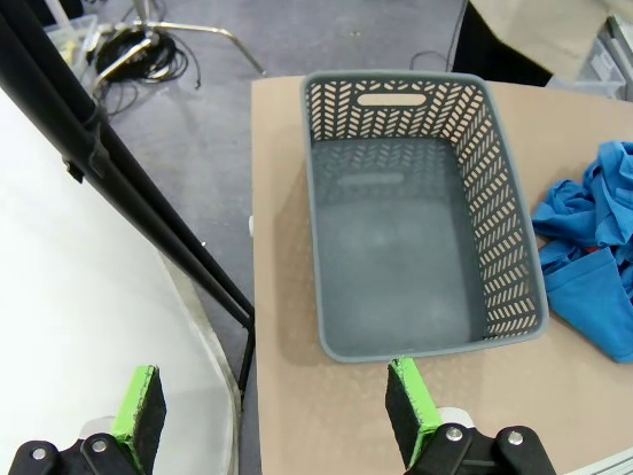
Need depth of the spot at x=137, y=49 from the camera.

About 1.527 m

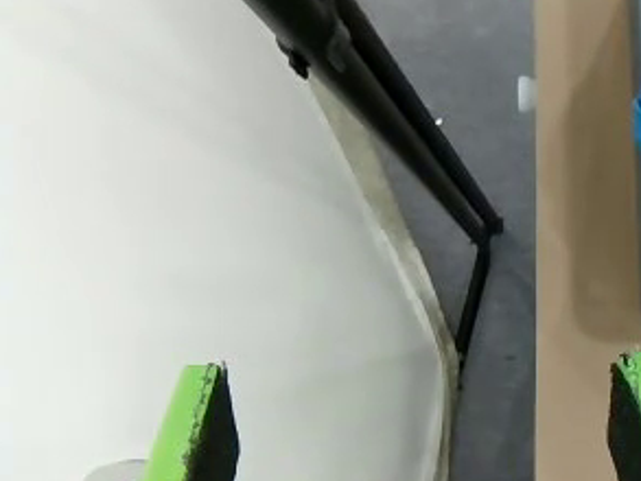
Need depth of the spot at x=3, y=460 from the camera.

About 0.418 m

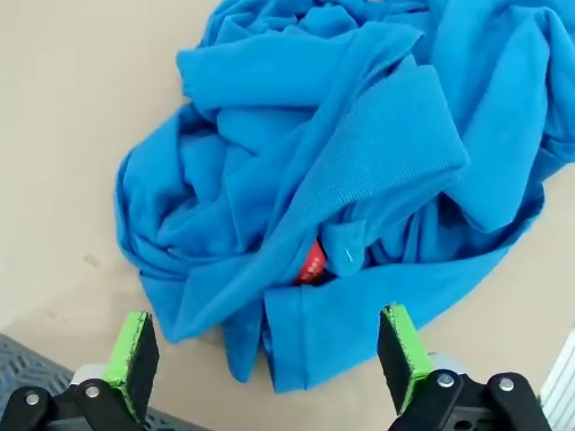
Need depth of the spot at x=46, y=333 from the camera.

About 0.276 m

